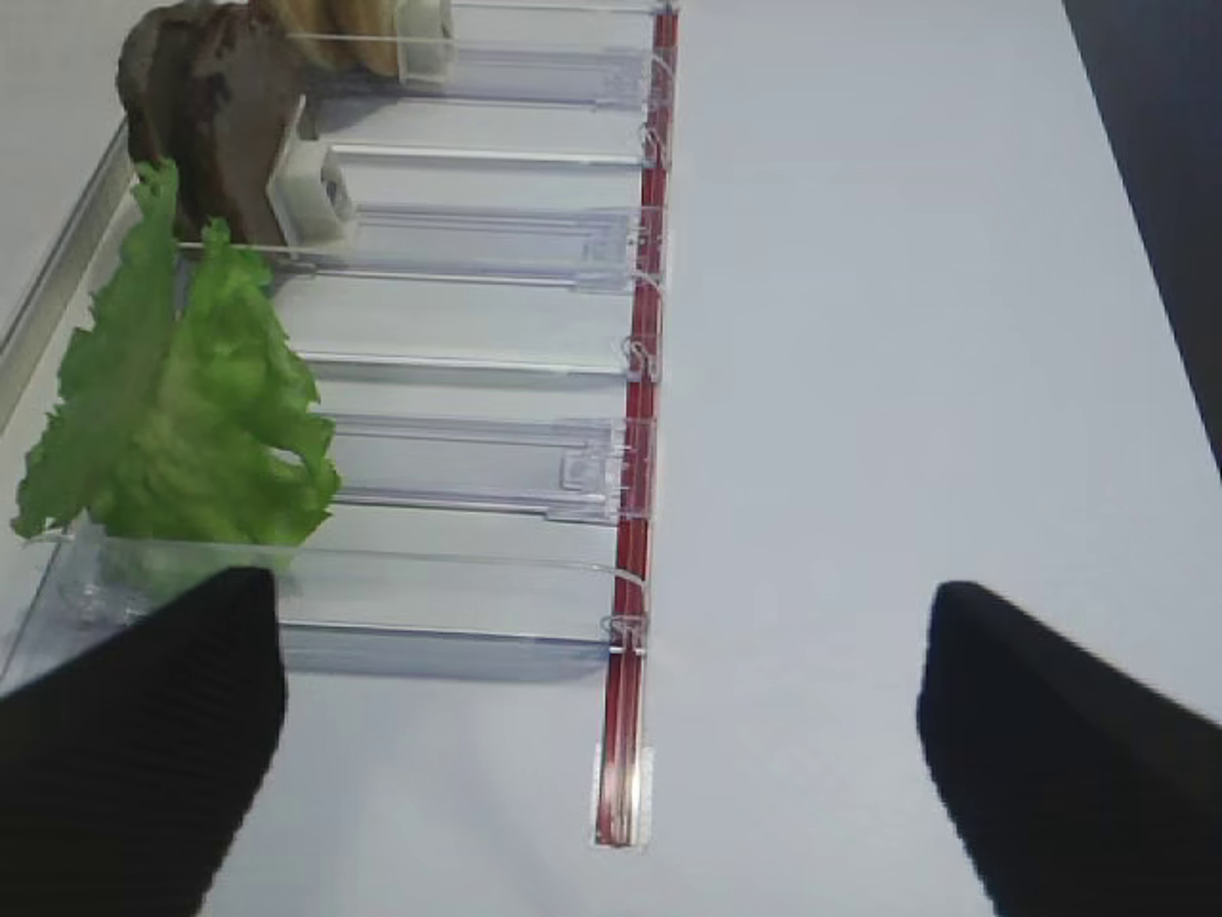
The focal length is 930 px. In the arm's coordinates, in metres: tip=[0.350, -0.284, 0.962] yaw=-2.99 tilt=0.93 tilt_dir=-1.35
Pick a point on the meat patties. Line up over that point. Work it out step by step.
Meat patties: at (212, 96)
Where the gripper would land: (661, 827)
Error right in the picture ~ -0.136 m
Error up in the picture ~ 0.207 m
Picture right, in the arm's axes = (cos(yaw), sin(yaw)) = (cos(-2.99), sin(-2.99)) = (-0.989, -0.151)
Picture up, in the arm's axes = (-sin(yaw), cos(yaw)) = (0.151, -0.989)
Move = error right * picture right + error up * picture up = -0.136 * (-0.989, -0.151) + 0.207 * (0.151, -0.989) = (0.166, -0.184) m
Goal = tip + move = (0.350, -0.284) + (0.166, -0.184) = (0.516, -0.468) m
Length of the move = sqrt(0.166**2 + (-0.184)**2) = 0.248 m
Lined up already (within 0.02 m)? 0.248 >= 0.02, so no
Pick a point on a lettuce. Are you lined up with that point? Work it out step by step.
Lettuce: at (180, 411)
Where the gripper would land: (661, 827)
Error right in the picture ~ -0.132 m
Error up in the picture ~ 0.102 m
Picture right, in the arm's axes = (cos(yaw), sin(yaw)) = (cos(-2.99), sin(-2.99)) = (-0.989, -0.151)
Picture up, in the arm's axes = (-sin(yaw), cos(yaw)) = (0.151, -0.989)
Move = error right * picture right + error up * picture up = -0.132 * (-0.989, -0.151) + 0.102 * (0.151, -0.989) = (0.146, -0.081) m
Goal = tip + move = (0.350, -0.284) + (0.146, -0.081) = (0.496, -0.365) m
Length of the move = sqrt(0.146**2 + (-0.081)**2) = 0.167 m
Lined up (within 0.02 m)? 0.167 >= 0.02, so no
